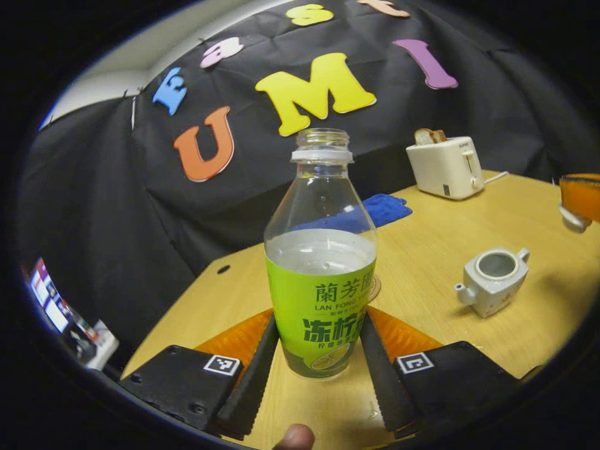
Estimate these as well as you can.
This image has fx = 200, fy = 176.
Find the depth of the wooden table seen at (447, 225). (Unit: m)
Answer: Roughly 0.316 metres.
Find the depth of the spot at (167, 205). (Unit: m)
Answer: Roughly 0.697 metres.
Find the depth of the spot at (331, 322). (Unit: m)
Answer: Roughly 0.092 metres.
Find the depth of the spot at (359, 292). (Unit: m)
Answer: Roughly 0.091 metres.
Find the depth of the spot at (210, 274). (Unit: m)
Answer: Roughly 0.604 metres.
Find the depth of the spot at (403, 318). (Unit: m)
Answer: Roughly 0.190 metres.
